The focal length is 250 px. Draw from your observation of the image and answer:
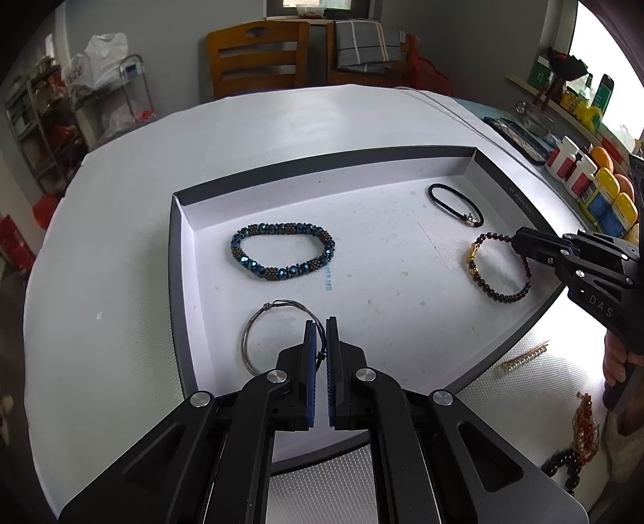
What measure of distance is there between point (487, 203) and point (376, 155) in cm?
13.8

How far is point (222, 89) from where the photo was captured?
77.7 centimetres

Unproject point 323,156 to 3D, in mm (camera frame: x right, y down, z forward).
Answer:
(1, -80, 168)

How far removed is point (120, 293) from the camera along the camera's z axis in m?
0.143

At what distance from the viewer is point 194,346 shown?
109 mm

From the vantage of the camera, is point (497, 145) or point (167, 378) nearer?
point (167, 378)

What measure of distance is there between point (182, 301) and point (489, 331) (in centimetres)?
19.4

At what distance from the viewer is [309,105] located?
0.315 meters

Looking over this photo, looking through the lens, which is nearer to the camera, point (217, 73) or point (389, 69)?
point (217, 73)

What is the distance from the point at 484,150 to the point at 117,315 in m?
0.485

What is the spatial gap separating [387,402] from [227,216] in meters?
0.164

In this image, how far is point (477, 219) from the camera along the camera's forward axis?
20.0 cm

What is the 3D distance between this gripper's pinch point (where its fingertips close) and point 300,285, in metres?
0.035

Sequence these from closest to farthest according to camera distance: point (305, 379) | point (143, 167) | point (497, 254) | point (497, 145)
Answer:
point (305, 379), point (497, 254), point (143, 167), point (497, 145)

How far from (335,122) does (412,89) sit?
0.855 ft

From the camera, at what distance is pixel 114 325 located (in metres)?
0.129

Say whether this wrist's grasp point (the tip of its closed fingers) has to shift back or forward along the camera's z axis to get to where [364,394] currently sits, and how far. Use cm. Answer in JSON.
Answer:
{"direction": "back", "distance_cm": 6.1}

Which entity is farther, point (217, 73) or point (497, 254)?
point (217, 73)

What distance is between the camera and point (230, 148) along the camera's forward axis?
242mm

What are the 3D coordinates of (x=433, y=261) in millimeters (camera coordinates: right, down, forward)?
(82, -4, 169)

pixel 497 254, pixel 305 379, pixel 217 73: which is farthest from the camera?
pixel 217 73

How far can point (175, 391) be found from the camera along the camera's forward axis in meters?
0.114

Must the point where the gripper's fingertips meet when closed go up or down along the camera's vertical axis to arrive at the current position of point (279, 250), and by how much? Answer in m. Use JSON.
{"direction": "up", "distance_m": 0.046}

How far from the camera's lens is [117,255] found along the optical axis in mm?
160

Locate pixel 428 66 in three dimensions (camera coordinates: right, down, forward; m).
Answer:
(0.468, -0.881, 0.753)

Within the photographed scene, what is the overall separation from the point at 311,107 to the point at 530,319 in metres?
0.364

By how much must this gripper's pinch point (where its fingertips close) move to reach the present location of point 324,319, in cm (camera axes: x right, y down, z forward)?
(0.2, -0.4, 1.2)
